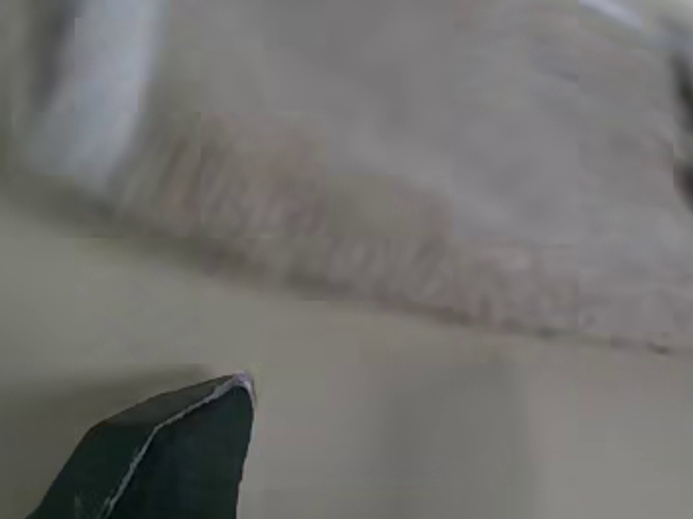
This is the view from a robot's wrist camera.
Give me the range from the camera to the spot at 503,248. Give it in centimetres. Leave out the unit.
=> 14.1
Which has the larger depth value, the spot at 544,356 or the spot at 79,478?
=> spot at 544,356
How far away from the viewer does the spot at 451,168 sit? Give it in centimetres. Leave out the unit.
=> 14.7
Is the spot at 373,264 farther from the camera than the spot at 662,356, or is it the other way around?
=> spot at 662,356
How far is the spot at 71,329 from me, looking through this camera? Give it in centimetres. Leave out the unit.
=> 10.0
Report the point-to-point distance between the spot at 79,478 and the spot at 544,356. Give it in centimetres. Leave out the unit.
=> 9.0
